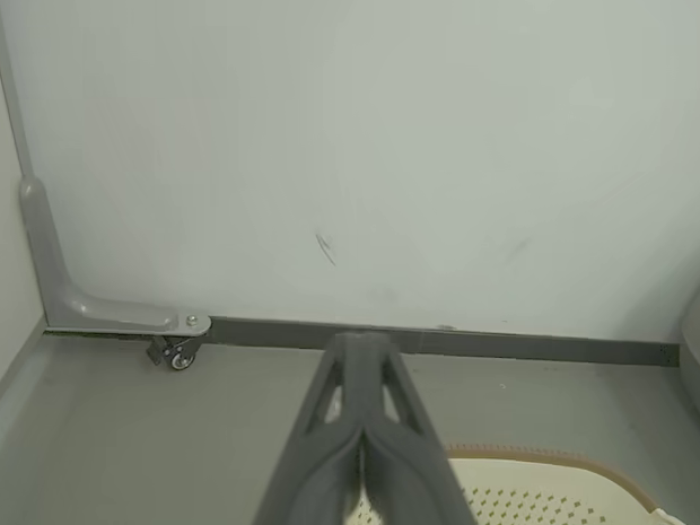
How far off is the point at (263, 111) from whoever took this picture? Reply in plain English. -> It's about 23.9 in away.
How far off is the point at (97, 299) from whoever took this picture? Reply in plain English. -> It's about 27.0 in away.
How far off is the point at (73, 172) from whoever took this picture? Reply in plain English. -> It's about 24.8 in away.
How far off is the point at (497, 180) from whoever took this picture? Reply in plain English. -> It's about 26.1 in away.
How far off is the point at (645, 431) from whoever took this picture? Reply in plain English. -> It's about 28.2 in away.
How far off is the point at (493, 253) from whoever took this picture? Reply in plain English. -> It's about 28.4 in away.
